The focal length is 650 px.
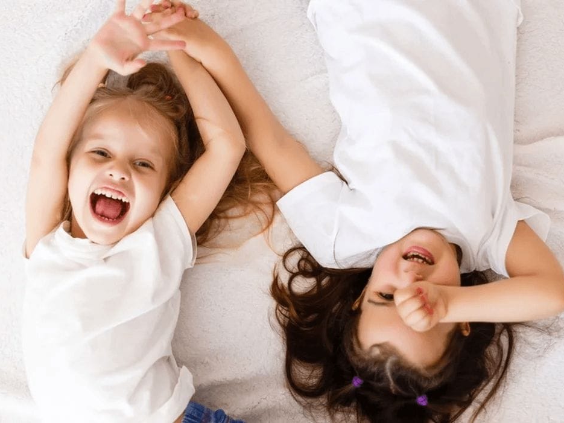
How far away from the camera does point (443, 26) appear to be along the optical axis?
1144mm

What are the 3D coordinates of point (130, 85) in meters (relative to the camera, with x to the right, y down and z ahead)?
(-0.29, -0.24, 1.25)

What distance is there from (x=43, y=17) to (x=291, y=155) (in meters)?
0.57

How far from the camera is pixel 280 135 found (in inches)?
48.0

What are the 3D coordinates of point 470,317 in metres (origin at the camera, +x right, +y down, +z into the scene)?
(0.31, 0.17, 1.07)

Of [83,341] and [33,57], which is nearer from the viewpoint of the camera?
[83,341]

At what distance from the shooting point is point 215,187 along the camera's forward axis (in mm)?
1171

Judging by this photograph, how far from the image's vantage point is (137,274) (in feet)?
3.70

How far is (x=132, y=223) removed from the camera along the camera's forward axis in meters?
1.13

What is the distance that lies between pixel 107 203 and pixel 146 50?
0.27 metres

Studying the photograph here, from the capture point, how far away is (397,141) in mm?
1142

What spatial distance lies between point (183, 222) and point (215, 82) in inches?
10.5

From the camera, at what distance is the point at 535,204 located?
49.2 inches

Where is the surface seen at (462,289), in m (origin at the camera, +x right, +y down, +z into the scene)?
(0.30, 0.13, 1.08)

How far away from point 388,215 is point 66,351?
594 millimetres

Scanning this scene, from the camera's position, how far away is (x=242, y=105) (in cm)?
120

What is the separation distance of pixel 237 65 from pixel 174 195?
268mm

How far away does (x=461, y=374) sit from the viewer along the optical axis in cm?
118

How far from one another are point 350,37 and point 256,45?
202mm
